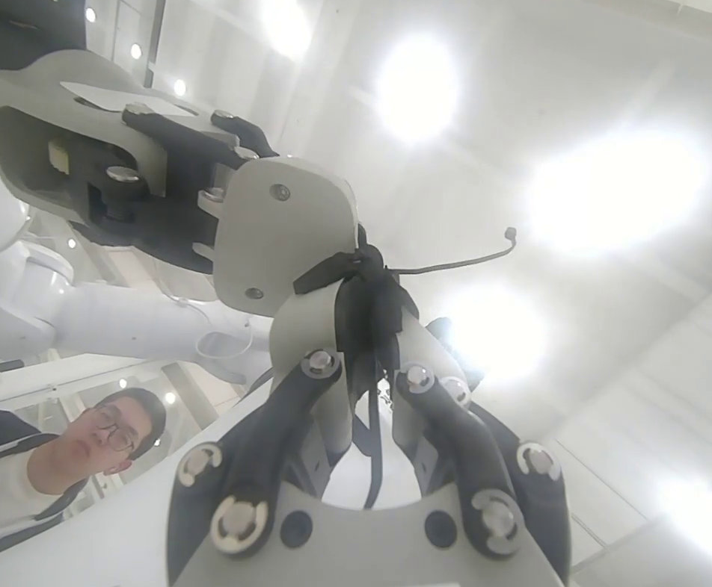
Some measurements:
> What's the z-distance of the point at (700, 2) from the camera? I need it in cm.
Approx. 272.8cm.
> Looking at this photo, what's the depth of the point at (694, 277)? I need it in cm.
Approx. 340.6cm.
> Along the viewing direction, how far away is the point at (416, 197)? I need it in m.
Approx. 4.250m.
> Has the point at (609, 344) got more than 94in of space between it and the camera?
Yes.
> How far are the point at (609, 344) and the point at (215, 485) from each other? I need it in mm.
Approx. 4920mm.
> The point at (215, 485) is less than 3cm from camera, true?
No.
